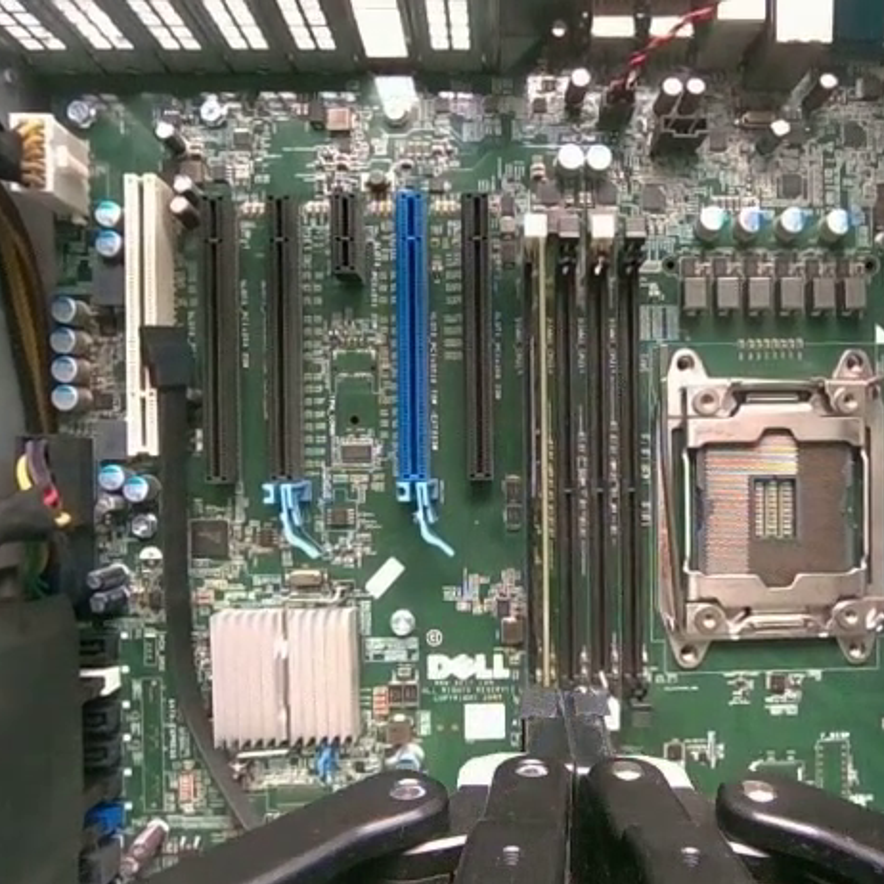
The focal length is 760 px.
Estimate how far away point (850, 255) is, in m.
0.25
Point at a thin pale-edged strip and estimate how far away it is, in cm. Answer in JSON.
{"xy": [546, 460], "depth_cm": 23.9}
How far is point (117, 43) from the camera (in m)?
0.22
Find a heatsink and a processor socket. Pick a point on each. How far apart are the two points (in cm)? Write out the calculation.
Heatsink: pixel (282, 676), depth ≈ 23.5 cm
Processor socket: pixel (777, 498), depth ≈ 24.5 cm
Difference in the image plane ≈ 16.8 cm
Depth difference = 24.5 − 23.5 = 1.0 cm
Straight-line distance = √(difference in the image plane² + depth difference²) = √(16.8² + 1.0²) = 16.8 cm
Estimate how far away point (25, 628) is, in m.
0.20
